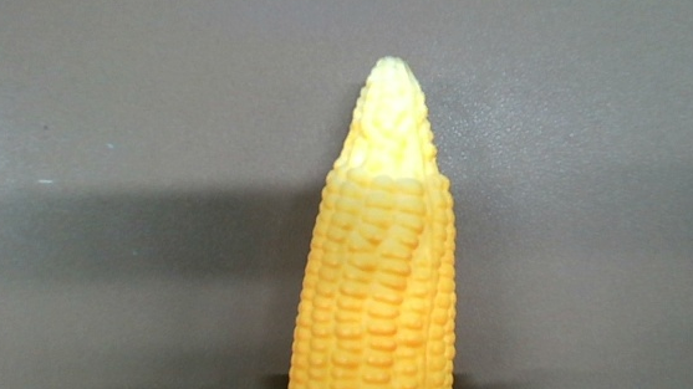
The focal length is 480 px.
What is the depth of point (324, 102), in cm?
15.2
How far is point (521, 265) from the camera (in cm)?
15.8
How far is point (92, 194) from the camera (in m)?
0.153
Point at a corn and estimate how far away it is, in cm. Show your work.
Pixel: (372, 359)
Edges: (302, 290), (454, 300)
Size in the image = sqrt((454 - 302)**2 + (300 - 290)**2) = 152 px
Physical size ~ 4.1 cm
Distance from the camera = focal length * physical size / size in the image = 480 * 4.1 / 152 = 12.9 cm
